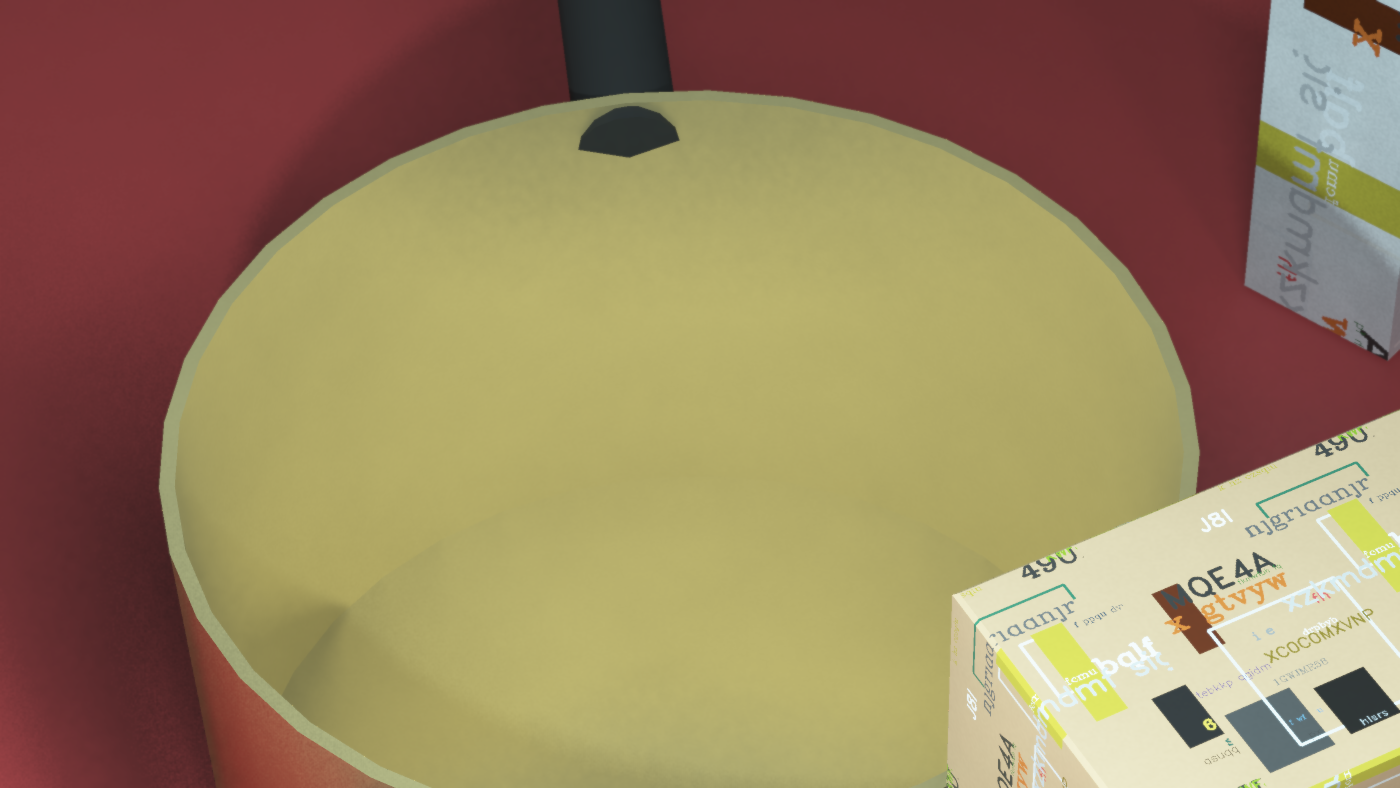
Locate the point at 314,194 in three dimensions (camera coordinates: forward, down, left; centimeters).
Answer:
(106.9, -4.8, 9.3)

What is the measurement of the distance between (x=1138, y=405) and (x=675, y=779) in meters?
0.132

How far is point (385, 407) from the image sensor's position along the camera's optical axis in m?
0.945

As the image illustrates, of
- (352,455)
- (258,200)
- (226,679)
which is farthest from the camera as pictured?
(258,200)

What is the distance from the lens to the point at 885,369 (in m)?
0.958

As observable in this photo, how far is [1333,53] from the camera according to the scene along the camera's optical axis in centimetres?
97.3

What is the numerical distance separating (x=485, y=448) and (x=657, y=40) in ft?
0.337

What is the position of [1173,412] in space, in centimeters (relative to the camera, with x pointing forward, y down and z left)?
(85.9, 0.4, -9.2)

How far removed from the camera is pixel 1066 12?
111.0cm

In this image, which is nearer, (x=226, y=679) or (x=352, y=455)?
(x=226, y=679)

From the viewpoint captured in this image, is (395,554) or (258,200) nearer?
(395,554)

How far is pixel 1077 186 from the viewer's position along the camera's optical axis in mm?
1065

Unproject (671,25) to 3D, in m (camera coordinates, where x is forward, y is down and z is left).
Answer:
(1.110, -0.093, 0.007)

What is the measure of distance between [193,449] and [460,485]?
0.387ft

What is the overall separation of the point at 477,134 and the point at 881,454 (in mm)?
127

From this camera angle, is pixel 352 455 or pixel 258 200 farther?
pixel 258 200

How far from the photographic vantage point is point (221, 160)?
3.537 ft

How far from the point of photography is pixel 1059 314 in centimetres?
90.7

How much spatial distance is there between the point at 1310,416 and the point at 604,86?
0.640 ft

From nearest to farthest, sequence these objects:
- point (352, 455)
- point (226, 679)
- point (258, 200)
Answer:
point (226, 679)
point (352, 455)
point (258, 200)

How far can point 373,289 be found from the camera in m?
0.921

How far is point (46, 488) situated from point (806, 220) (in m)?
0.192

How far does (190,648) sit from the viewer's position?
0.848 meters
